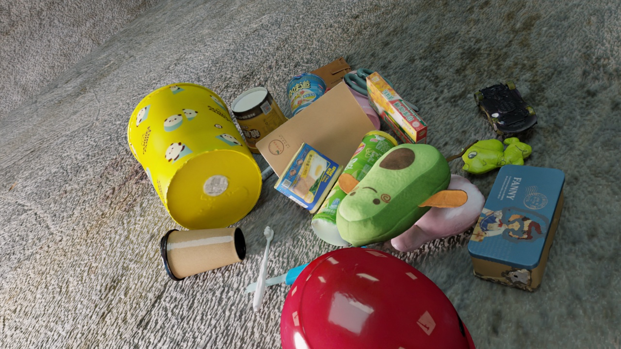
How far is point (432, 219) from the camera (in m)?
0.643
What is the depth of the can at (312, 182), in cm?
79.5
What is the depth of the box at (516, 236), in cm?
60.0
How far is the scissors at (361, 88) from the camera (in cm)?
92.4
